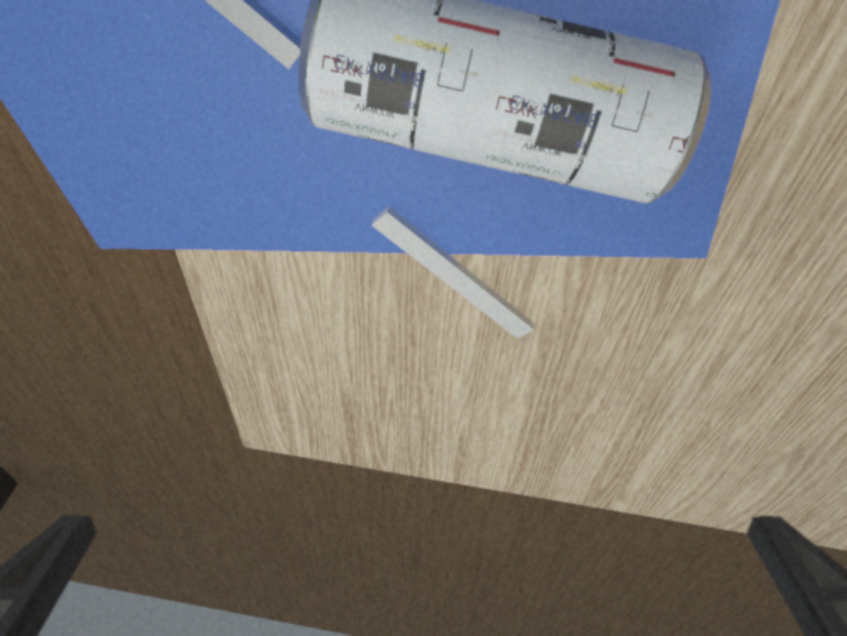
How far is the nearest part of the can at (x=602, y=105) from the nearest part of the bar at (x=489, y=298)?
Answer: 6.1 cm.
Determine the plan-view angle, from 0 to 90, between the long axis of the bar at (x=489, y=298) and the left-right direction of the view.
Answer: 42°.
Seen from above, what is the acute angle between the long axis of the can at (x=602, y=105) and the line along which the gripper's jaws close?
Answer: 9°.
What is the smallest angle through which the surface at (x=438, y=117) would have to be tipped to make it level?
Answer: 1°.
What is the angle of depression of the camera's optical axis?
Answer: 41°.
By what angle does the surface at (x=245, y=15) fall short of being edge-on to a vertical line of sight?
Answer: 89°.
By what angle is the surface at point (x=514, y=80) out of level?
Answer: 36°.
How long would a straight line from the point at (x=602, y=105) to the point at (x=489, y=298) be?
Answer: 14.9 cm.
